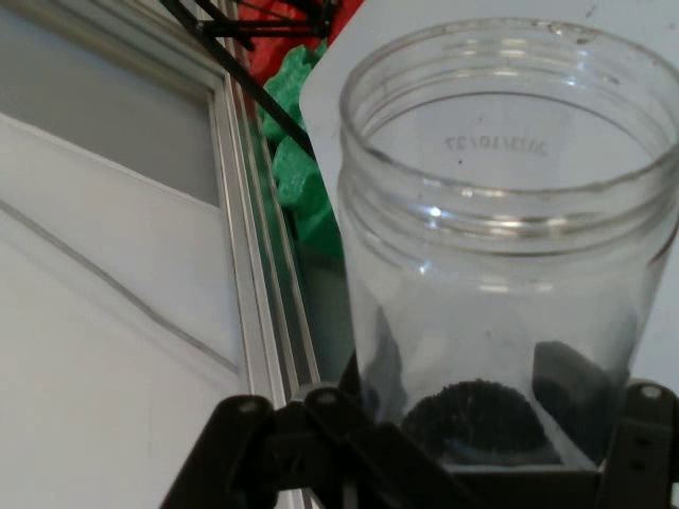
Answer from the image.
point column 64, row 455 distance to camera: 19.4 in
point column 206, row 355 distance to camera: 25.2 in
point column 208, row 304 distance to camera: 27.3 in
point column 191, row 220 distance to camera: 30.7 in
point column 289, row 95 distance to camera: 33.8 in
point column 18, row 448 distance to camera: 18.7 in
